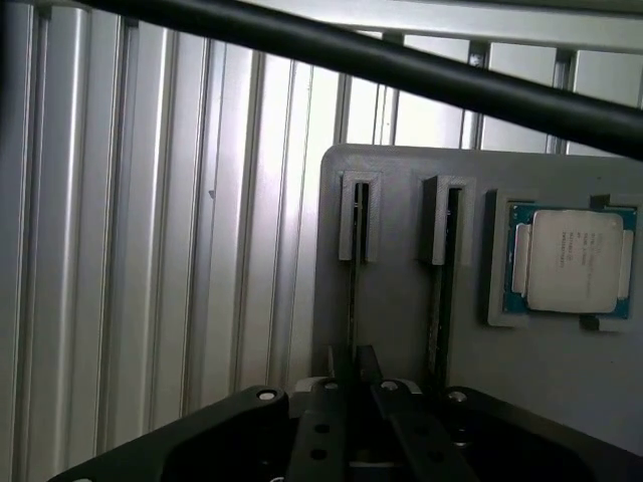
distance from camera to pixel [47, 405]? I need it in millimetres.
~189 mm

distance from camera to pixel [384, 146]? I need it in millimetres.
~174 mm

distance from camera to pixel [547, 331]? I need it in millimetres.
~176 mm

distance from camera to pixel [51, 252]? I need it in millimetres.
~186 mm

